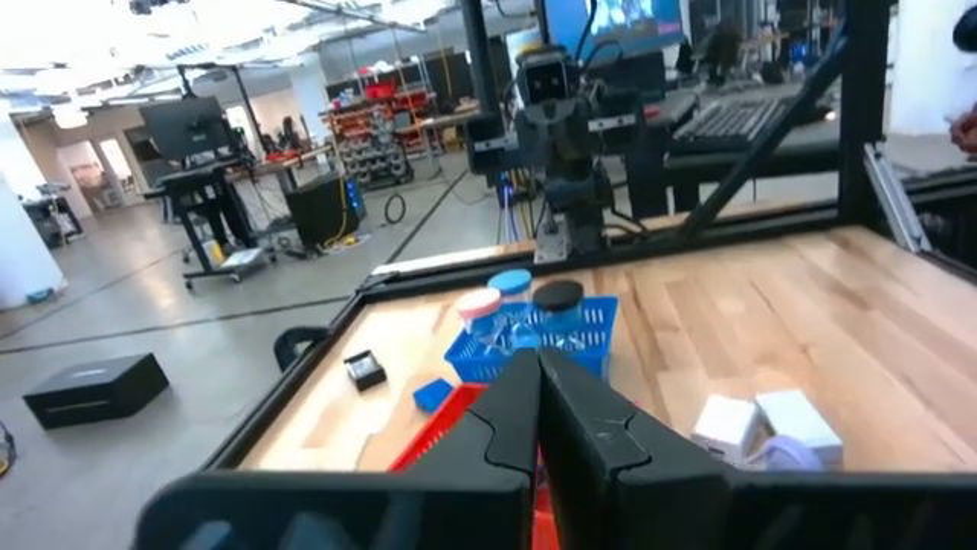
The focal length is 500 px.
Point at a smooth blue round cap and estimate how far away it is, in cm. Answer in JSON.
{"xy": [513, 281], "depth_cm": 48.4}
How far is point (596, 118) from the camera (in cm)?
52.0
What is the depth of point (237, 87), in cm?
497.8
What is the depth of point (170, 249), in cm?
522.3
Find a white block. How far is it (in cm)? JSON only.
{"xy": [724, 433], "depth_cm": 34.7}
